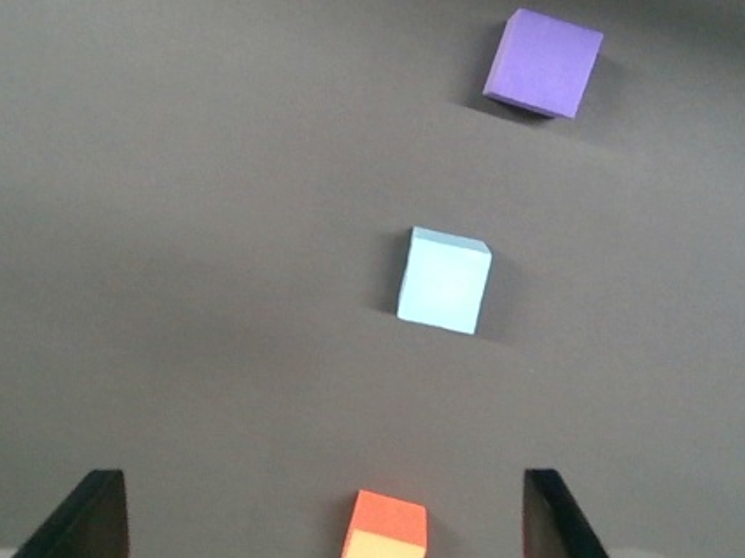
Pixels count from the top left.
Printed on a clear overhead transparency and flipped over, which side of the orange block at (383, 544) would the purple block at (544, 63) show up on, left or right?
left

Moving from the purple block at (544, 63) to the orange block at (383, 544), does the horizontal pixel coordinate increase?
no

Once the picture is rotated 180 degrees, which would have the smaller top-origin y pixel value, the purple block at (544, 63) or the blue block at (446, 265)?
the blue block

